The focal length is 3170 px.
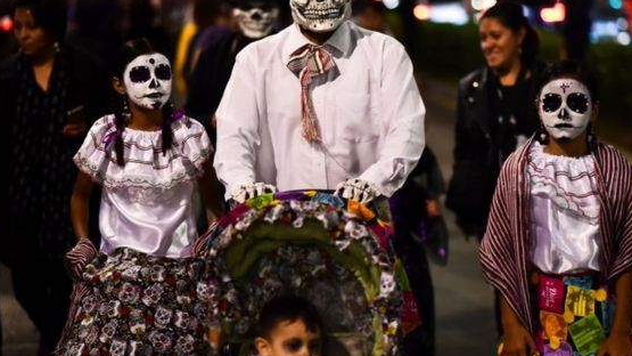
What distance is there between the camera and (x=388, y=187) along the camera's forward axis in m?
12.4

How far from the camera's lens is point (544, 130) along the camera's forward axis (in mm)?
13005

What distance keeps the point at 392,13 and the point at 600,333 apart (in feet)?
196

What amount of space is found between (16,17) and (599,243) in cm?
554

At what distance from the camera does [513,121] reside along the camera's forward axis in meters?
17.1

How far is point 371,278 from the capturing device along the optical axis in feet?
37.5

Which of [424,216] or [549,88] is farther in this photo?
[424,216]

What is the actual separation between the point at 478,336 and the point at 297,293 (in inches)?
310

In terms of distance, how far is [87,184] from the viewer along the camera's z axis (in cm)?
1415

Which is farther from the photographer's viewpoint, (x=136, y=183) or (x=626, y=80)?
(x=626, y=80)

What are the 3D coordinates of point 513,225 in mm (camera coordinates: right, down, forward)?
(781, 187, 12570)

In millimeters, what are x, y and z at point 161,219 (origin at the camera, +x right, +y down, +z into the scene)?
(-672, 180, 13767)

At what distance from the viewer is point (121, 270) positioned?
1324cm

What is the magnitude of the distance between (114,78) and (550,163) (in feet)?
8.32

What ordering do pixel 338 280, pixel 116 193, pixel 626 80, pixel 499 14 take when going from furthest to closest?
pixel 626 80 → pixel 499 14 → pixel 116 193 → pixel 338 280

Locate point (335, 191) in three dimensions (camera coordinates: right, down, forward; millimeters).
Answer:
(75, 51, 12344)

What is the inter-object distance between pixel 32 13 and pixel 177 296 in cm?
423

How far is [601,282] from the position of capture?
41.3ft

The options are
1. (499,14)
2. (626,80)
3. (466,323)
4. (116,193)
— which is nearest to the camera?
(116,193)

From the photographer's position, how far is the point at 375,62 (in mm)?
13132

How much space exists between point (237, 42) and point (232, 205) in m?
5.62

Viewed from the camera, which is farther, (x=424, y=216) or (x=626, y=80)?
(x=626, y=80)

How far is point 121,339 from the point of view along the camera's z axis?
42.7 ft
